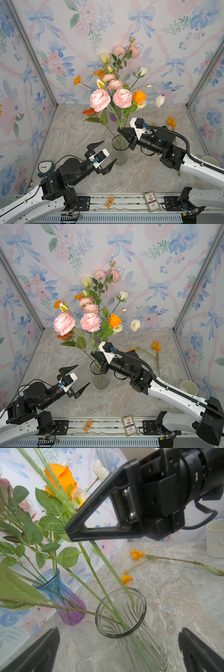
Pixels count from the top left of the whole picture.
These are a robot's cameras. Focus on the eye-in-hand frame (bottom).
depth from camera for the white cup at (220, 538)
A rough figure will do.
It's roughly 18 in from the lens.
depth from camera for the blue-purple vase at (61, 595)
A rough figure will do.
It's roughly 20 in from the lens.
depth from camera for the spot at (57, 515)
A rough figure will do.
It's roughly 10 in from the lens.
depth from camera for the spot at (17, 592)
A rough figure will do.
It's roughly 7 in from the lens.
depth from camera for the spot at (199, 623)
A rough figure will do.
It's roughly 13 in from the lens.
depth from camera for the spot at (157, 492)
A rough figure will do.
It's roughly 4 in from the lens.
